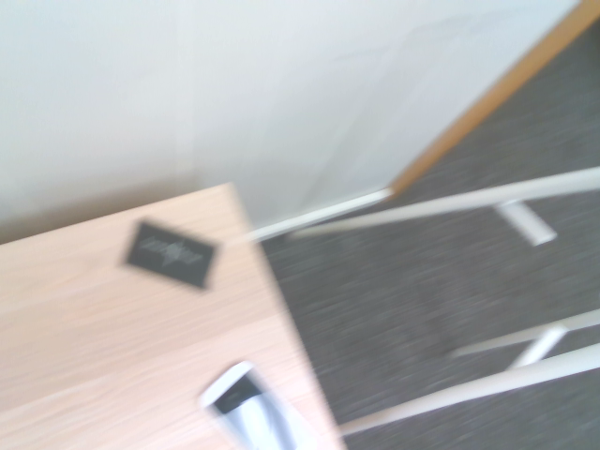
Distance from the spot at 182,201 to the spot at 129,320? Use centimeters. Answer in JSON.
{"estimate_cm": 15.1}
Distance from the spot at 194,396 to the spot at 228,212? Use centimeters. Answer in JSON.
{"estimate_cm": 21.6}
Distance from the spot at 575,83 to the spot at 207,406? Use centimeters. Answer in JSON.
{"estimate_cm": 187.5}
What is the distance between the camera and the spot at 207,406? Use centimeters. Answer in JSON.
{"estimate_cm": 62.5}
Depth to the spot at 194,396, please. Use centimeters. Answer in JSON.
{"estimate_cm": 62.4}
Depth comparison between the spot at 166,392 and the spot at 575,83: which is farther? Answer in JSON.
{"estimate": "spot at 575,83"}
